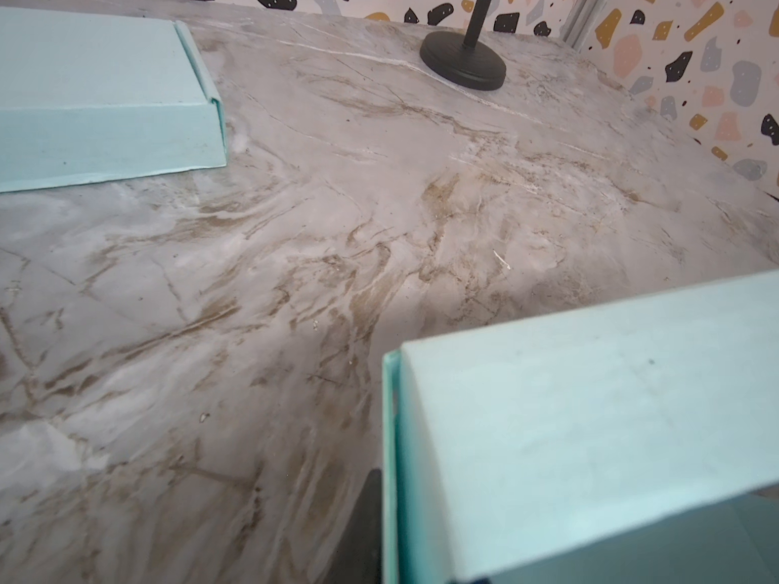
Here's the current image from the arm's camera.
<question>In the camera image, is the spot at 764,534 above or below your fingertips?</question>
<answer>The spot at 764,534 appears below the fingertips in the camera image.</answer>
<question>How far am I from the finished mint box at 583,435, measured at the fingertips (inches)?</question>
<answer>My estimate: 2.2 inches.</answer>
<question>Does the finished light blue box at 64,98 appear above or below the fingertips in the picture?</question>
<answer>The finished light blue box at 64,98 appears above the fingertips in the picture.</answer>
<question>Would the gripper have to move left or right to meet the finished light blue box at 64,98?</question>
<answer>From what I can see, left.</answer>
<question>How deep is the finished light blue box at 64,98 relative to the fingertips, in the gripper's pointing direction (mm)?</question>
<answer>Approximately 141 millimetres.</answer>
